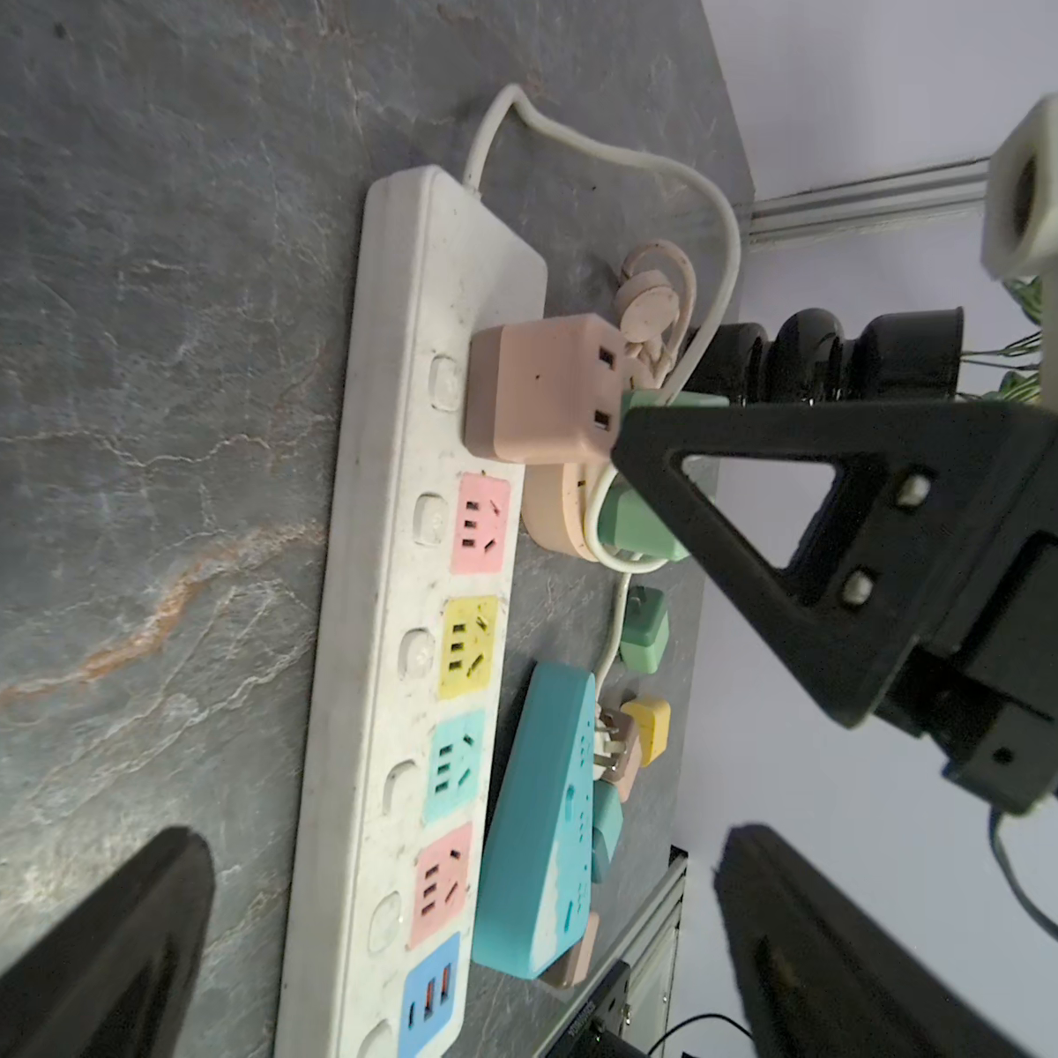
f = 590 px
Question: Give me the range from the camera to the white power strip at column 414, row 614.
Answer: 18.9 cm

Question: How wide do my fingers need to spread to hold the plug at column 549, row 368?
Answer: 5.0 cm

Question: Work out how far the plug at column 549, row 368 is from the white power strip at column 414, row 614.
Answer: 8.3 cm

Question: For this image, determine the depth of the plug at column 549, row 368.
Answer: 18.0 cm

